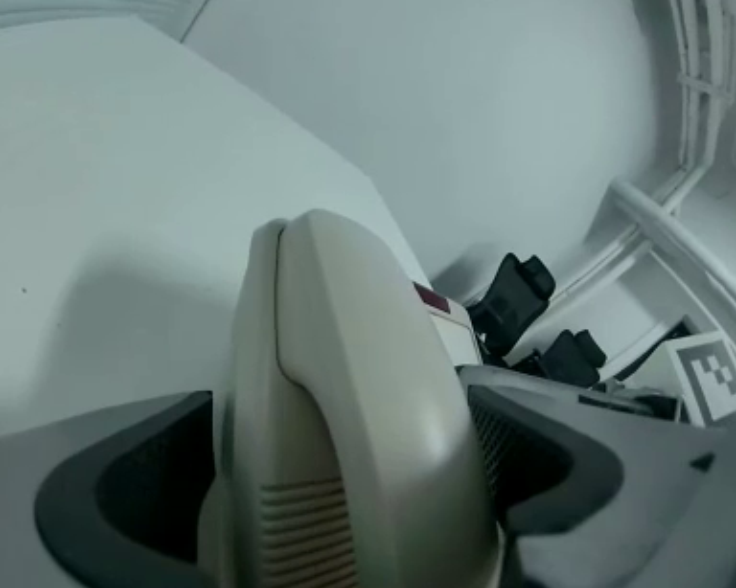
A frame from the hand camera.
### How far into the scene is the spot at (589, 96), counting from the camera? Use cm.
124.5 cm.

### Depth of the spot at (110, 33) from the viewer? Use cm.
That's 21.1 cm.

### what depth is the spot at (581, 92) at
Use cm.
About 121.5 cm from the camera.

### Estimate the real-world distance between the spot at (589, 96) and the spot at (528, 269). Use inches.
That's roughly 45.3 in.

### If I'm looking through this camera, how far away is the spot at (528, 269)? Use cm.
183.5 cm or so.

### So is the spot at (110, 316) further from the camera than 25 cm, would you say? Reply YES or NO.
NO

